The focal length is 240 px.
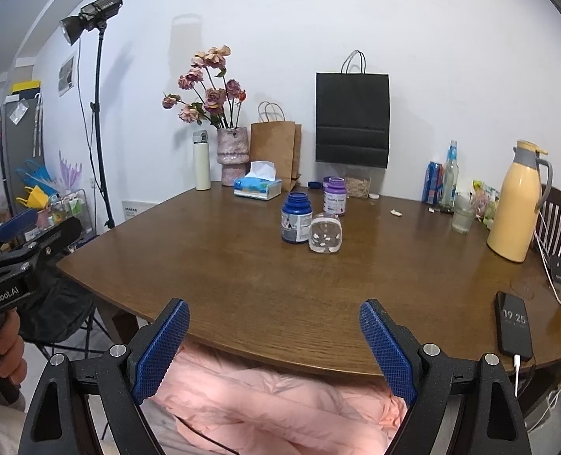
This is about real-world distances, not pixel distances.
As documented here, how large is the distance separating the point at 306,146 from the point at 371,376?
0.842m

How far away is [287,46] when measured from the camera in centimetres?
75.4

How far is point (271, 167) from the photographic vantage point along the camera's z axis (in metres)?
0.787

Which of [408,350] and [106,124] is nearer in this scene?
[408,350]

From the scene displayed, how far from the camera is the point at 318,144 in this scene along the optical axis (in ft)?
2.570

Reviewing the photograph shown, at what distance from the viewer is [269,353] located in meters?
0.249

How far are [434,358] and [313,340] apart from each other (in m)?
0.226

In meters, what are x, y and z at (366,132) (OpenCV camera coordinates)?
(0.278, -0.308, 0.705)

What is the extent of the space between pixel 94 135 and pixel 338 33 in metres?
1.587

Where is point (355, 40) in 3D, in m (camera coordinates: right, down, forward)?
(0.286, -0.702, 0.672)

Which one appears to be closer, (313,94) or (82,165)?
(313,94)

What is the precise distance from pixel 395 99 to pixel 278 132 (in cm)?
46.6

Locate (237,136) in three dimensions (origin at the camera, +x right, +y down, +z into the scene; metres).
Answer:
(-0.162, -0.350, 0.865)

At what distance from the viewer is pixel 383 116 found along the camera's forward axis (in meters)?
0.661

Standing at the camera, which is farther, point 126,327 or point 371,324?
point 126,327

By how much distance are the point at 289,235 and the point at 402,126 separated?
64.8 centimetres

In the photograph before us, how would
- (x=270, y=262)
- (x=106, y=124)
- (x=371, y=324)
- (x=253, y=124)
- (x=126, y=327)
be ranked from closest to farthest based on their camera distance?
1. (x=371, y=324)
2. (x=270, y=262)
3. (x=126, y=327)
4. (x=253, y=124)
5. (x=106, y=124)

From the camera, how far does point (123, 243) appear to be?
1.593ft

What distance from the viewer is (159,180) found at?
1182 millimetres

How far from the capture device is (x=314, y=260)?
0.439 metres

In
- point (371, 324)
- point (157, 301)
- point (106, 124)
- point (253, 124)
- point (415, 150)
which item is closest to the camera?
point (371, 324)

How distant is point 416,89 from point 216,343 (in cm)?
97.4

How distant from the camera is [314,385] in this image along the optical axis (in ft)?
0.789
